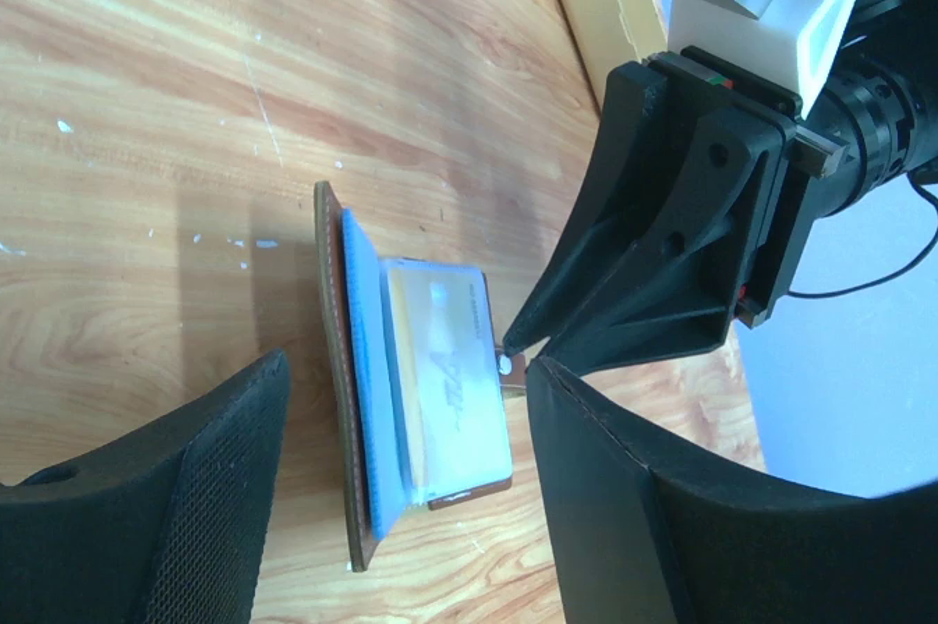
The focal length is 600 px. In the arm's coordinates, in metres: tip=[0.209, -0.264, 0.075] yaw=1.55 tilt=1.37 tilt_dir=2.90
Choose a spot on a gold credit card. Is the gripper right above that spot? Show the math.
Gold credit card: at (448, 404)
Spot straight below the gripper: (360, 382)
Offset right in the image ≈ 0.079 m
Offset up in the image ≈ 0.014 m, ignoring height (the point only appears below the landing spot because of the viewpoint)
Image right, in the arm's axes = (cos(yaw), sin(yaw)) = (cos(1.55), sin(1.55)) = (0.021, 1.000)
Image up, in the arm's axes = (-sin(yaw), cos(yaw)) = (-1.000, 0.021)
Move = offset right × image right + offset up × image up = 0.079 × (0.021, 1.000) + 0.014 × (-1.000, 0.021) = (-0.012, 0.079) m
Goal = tip + move = (0.209, -0.264) + (-0.012, 0.079) = (0.197, -0.185) m
Length of the move = √((-0.012)² + 0.079²) = 0.080 m
Lined up (within 0.02 m)? 0.080 ≥ 0.02, so no
